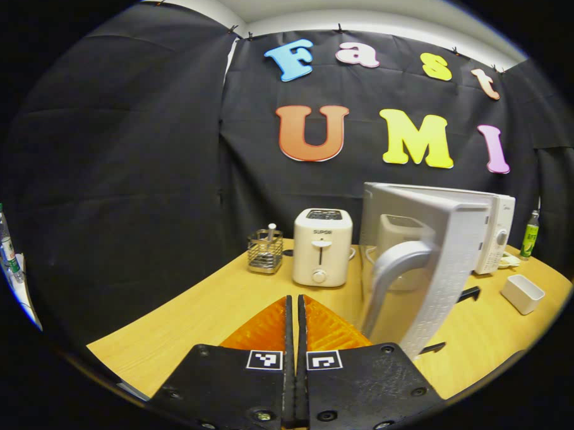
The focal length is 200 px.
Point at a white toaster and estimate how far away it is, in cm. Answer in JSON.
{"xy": [322, 236], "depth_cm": 37.7}
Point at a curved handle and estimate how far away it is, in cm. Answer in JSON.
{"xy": [406, 257], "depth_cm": 11.3}
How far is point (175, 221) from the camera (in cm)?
63.8
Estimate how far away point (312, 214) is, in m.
0.467
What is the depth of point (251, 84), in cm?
75.8
